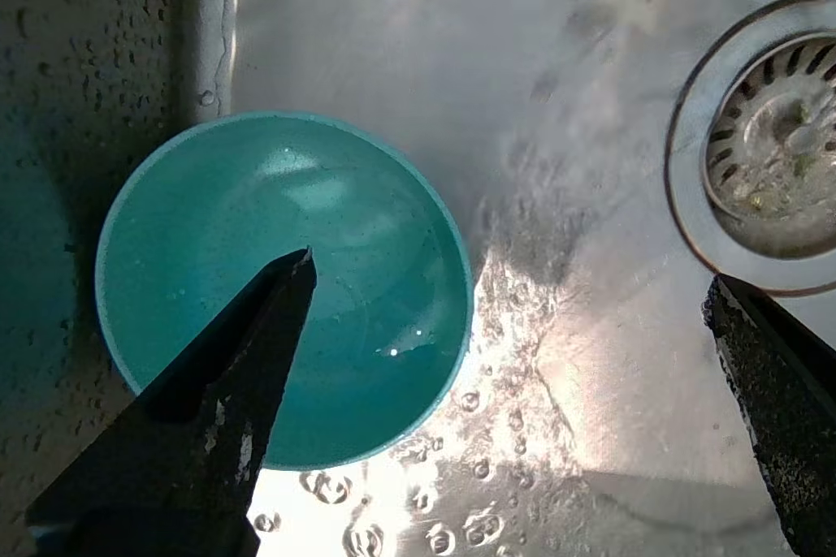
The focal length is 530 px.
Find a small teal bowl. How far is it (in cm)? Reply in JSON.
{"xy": [268, 183], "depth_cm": 19.7}
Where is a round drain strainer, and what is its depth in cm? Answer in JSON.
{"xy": [806, 112], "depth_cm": 21.5}
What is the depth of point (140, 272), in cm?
17.1
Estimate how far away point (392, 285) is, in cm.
20.9
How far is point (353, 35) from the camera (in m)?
0.195
